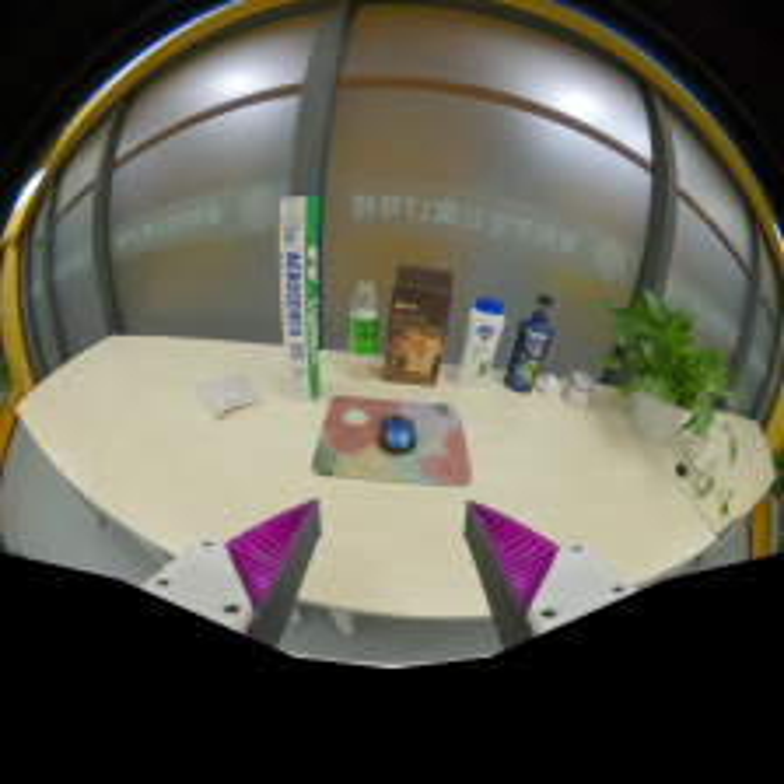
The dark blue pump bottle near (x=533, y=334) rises 223 mm from the table.
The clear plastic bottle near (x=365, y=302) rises 201 mm from the table.
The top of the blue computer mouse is 38 mm above the table.
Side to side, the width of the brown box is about 104 mm.
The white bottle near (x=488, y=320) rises 192 mm from the table.
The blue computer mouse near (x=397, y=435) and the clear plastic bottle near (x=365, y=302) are 269 mm apart.
